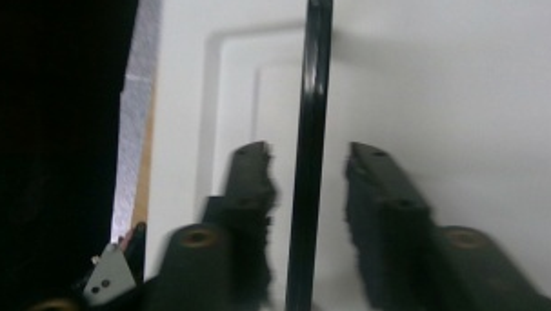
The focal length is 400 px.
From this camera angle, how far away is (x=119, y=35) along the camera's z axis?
1.120m

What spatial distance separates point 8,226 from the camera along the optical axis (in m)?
0.951

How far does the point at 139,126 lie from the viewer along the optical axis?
1195mm

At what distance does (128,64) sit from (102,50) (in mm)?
135

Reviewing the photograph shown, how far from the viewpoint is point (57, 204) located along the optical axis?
3.449 feet

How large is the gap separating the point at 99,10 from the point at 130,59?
0.191m

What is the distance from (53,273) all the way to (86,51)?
60.9 centimetres

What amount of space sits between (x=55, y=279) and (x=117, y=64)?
0.626m

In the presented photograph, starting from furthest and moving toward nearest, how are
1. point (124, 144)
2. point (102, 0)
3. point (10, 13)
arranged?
point (124, 144) > point (102, 0) > point (10, 13)

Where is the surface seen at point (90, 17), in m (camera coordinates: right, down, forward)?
(-0.488, -0.364, 1.028)

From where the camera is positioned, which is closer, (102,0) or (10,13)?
(10,13)

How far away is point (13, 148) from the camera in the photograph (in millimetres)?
933

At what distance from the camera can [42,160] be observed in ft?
3.279

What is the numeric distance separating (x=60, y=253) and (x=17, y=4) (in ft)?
2.121

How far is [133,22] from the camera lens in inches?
45.57

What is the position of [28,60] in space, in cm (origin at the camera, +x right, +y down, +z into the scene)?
(-58.4, -22.4, 92.1)

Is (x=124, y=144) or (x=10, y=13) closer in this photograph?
(x=10, y=13)

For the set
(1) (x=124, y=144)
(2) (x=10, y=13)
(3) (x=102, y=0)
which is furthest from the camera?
(1) (x=124, y=144)

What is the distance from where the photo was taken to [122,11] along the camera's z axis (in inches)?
43.84

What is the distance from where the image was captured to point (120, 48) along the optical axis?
1.139m

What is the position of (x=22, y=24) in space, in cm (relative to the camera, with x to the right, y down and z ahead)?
(-57.9, -30.0, 89.2)

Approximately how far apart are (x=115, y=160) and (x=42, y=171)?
22.5 cm
